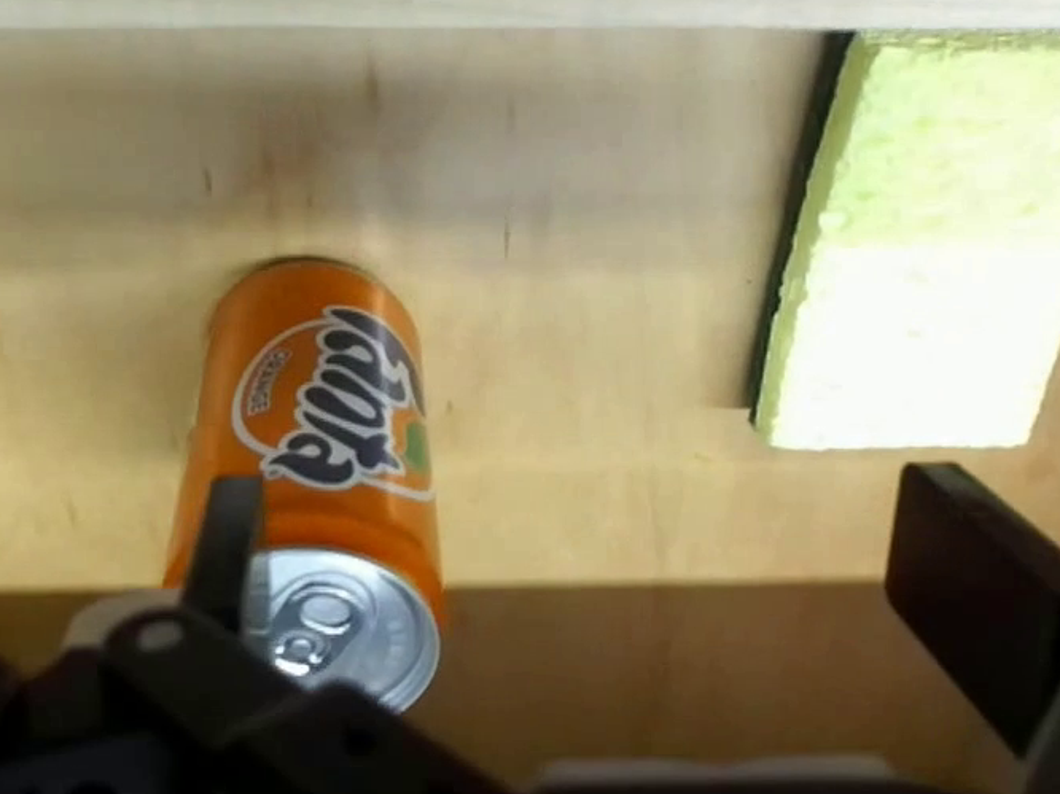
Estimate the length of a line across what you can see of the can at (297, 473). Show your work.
Real size ≈ 5.2 cm
Opposite edges: (190, 454), (434, 498)
Size in pixels = √((434 − 190)² + (498 − 454)²) = 248 px
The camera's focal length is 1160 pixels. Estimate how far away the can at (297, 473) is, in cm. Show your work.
Distance = focal length × real size ÷ size in pixels = 1160 × 5.2 ÷ 248 = 24.3 cm
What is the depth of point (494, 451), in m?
0.329
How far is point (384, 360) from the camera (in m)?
0.263
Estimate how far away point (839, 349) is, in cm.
28.6
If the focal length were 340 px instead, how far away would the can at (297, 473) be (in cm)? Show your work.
Distance = focal length × real size ÷ size in pixels = 340 × 5.2 ÷ 248 = 7.1 cm
